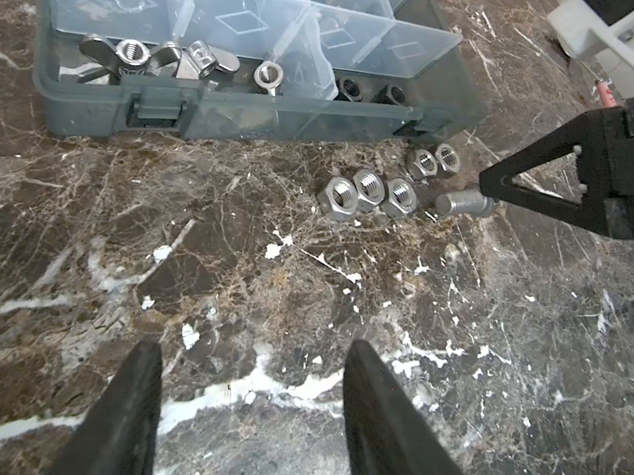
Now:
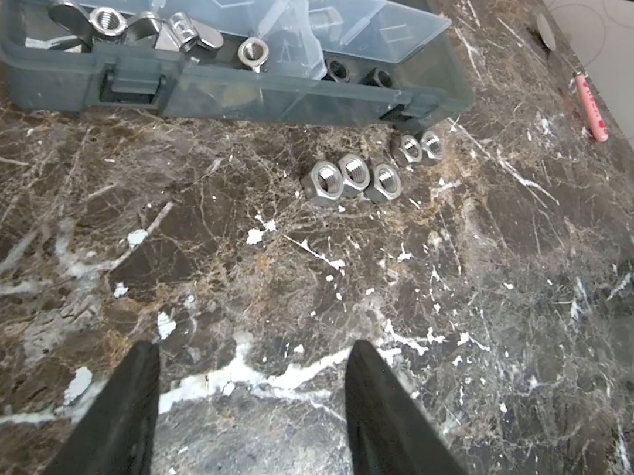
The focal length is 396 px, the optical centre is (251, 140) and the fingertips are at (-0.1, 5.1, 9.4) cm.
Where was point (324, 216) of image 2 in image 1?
[340, 231]
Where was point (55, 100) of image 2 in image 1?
[86, 127]
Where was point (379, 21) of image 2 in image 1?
[391, 39]
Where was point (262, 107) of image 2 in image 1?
[277, 127]
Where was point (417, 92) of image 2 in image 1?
[428, 108]
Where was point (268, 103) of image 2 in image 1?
[283, 123]
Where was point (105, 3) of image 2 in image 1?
[130, 35]
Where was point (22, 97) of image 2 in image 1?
[57, 125]
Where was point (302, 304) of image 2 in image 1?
[319, 316]
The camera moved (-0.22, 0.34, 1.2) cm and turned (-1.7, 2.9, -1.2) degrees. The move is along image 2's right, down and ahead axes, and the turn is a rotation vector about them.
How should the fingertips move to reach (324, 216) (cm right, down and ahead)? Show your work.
Same point in image 1: (340, 231)
Lens distortion: small
With the camera's turn undone = (340, 231) rotated by (1.7, -2.9, 1.2) degrees = (317, 219)
Disparity in x = 317 − 324 = -7 px, too small to triangulate
Estimated depth ≈ 24.6 cm
Right of the camera ≈ 4.5 cm
Down from the camera ≈ 4.4 cm
Offset = (right, down, depth) − fingertips = (4.5, 4.4, 24.6) − (-0.1, 5.1, 9.4) = (4.6, -0.7, 15.2) cm
If I closed now, would that point be between the fingertips? no
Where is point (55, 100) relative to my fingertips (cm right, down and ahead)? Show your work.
Same point in image 1: (86, 127)
Lens distortion: small, but non-square pixels can throw off triangulation
Estimated depth ≈ 18.0 cm
Right of the camera = (x − centre x) × depth ÷ focal length = (55 − 251) × 18.0 ÷ 396 = -8.9 cm
Down from the camera = (y − centre y) × depth ÷ focal length = (100 − 140) × 18.0 ÷ 396 = -1.8 cm
Offset = (right, down, depth) − fingertips = (-8.9, -1.8, 18.0) − (-0.1, 5.1, 9.4) = (-8.8, -6.9, 8.6) cm
If I closed now, would that point be between the fingertips? no
